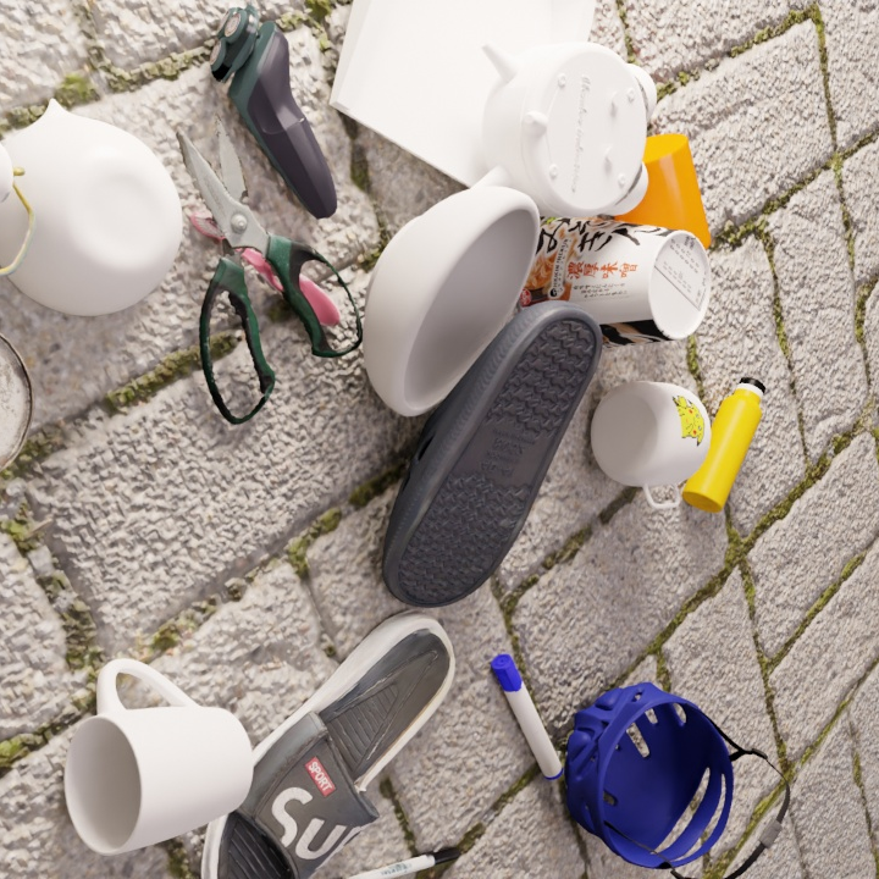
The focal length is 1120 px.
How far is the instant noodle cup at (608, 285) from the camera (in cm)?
92.7
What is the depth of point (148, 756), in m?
0.659
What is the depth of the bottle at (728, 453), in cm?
114.4
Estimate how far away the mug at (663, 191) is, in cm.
100.0
